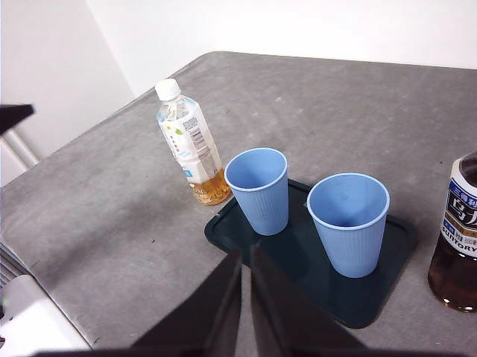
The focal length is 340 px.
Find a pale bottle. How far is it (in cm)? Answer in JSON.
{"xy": [191, 145], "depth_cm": 46.8}
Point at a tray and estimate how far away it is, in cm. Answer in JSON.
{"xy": [380, 297], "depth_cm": 37.8}
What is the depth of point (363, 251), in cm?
35.9
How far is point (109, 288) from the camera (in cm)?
48.6
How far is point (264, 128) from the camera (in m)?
0.687
